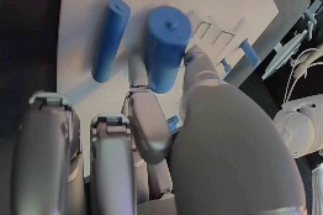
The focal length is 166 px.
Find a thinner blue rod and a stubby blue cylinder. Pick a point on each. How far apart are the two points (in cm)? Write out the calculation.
Thinner blue rod: at (110, 38), depth ≈ 9.0 cm
Stubby blue cylinder: at (165, 46), depth ≈ 10.9 cm
Difference in the image plane ≈ 3.1 cm
Depth difference = 10.9 - 9.0 = 1.9 cm
Straight-line distance = sqrt(difference in the image plane^2 + depth difference^2) = sqrt(3.1^2 + 1.9^2) = 3.6 cm
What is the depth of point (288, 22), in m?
0.47
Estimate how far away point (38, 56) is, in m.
0.08
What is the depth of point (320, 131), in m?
0.30
